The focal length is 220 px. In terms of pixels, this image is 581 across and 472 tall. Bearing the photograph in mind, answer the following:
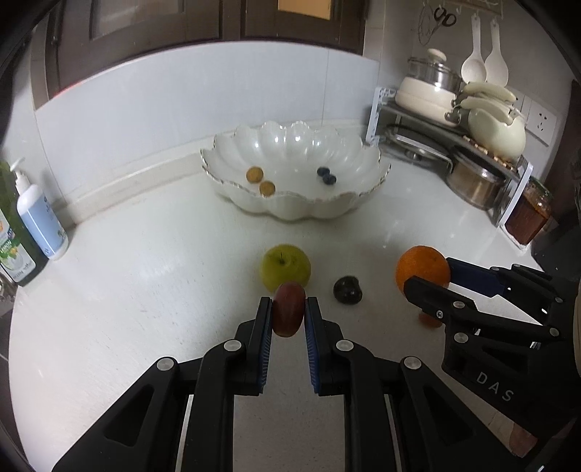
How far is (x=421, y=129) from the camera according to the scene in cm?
54.3

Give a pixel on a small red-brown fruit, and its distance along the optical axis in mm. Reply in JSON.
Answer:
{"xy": [288, 309], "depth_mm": 113}

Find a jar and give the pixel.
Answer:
(528,218)

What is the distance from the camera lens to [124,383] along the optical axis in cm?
13.7

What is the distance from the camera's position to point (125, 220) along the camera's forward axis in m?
0.294

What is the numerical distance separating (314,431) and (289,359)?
6.9 cm

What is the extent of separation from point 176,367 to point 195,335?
136mm

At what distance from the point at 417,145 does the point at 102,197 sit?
65.9 centimetres

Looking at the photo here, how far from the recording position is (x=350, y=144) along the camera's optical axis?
14.77 inches

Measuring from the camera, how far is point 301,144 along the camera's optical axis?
41.3 centimetres

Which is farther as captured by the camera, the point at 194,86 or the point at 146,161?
the point at 146,161

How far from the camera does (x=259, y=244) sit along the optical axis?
0.267 m

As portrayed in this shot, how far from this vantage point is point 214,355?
69mm

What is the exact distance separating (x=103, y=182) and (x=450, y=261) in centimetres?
50.9

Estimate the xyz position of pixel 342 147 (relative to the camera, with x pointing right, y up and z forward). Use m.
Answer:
(0.103, 0.189, 0.386)

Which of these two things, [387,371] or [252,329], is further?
[252,329]

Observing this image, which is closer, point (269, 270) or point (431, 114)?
point (269, 270)

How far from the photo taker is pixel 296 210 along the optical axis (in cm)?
24.5

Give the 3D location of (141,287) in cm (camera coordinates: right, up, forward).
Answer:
(-16.9, -4.6, 21.5)
